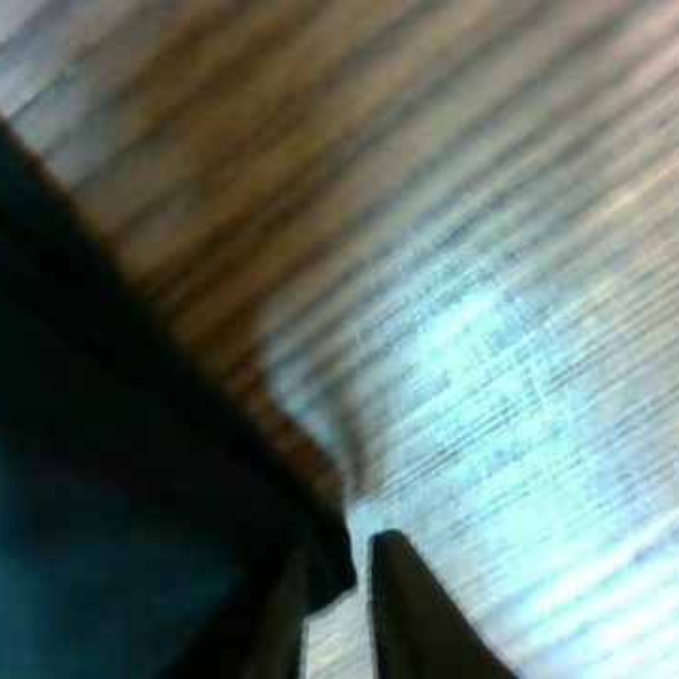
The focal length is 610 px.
Query: up or down, end-effector frame, gripper line to the black fabric at [21, 502], how far
Result: Up by 0.8 cm.
Query: How much do the fingers need to go left or right to get in line with the black fabric at [21, 502]?
1. left by 4.9 cm
2. right by 4.9 cm
Result: 1
Query: At what distance from the camera does the black fabric at [21, 502] appear?
1. 6.8 cm
2. 18.9 cm
3. 13.4 cm
4. 9.5 cm
Result: 4
